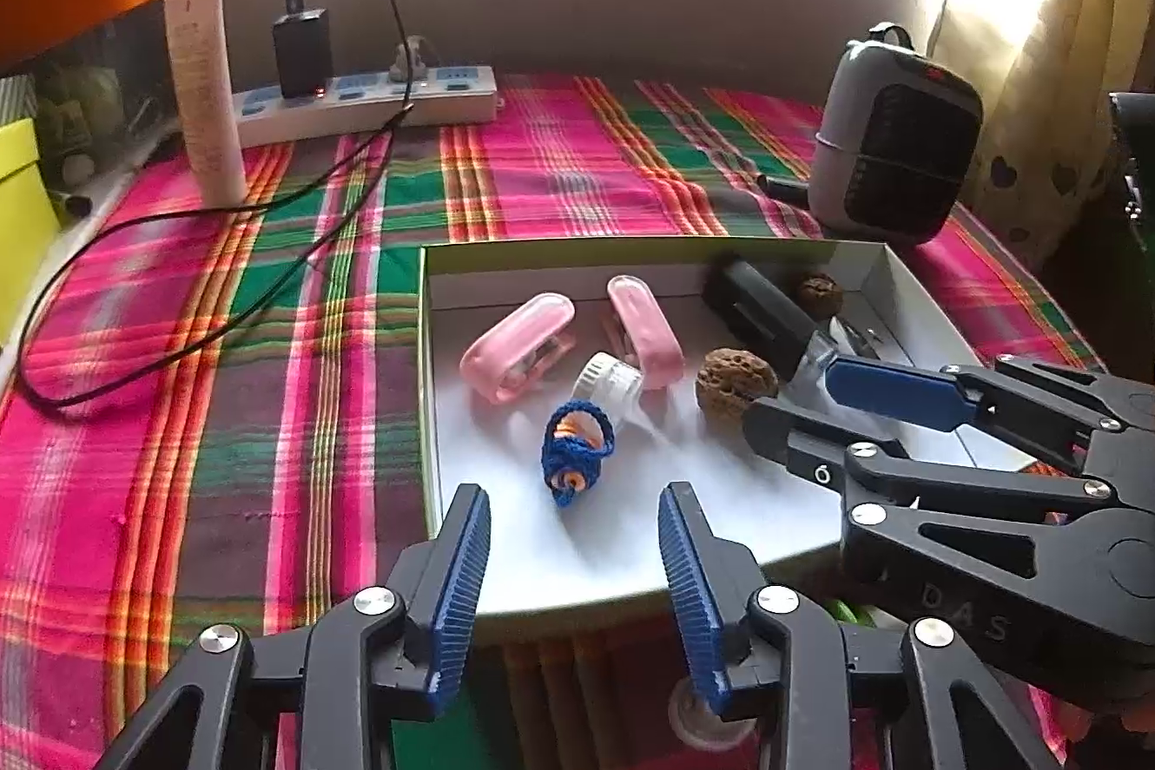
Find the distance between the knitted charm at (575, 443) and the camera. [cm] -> approx. 16.7 centimeters
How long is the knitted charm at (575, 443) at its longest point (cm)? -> approx. 3.2 centimeters
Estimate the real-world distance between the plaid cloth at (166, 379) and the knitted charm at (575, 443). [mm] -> approx. 182 millimeters
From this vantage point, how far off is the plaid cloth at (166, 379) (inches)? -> approx. 7.3 inches
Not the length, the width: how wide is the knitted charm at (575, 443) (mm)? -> approx. 21 millimeters
